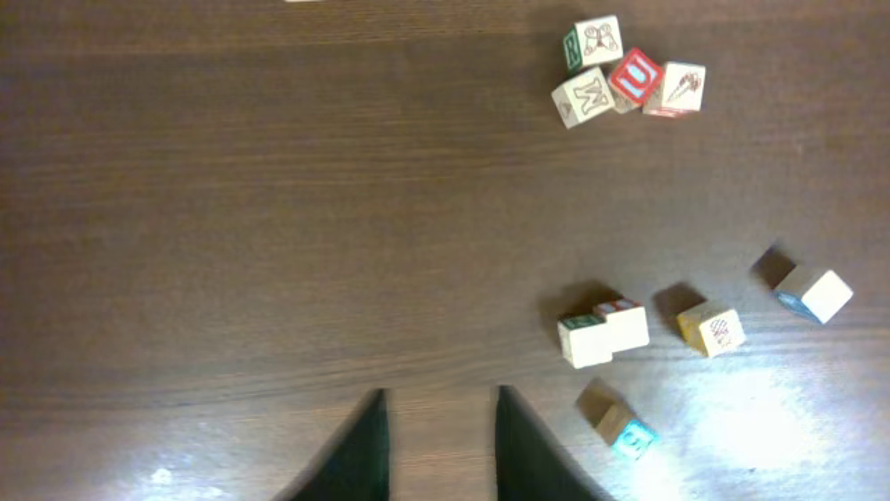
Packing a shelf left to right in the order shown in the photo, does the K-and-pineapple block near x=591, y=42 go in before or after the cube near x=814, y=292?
Before
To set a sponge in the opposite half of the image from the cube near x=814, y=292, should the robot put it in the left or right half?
Left
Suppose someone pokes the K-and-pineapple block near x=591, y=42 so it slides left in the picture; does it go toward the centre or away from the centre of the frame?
Toward the centre
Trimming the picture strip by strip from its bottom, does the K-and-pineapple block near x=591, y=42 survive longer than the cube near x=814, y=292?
Yes
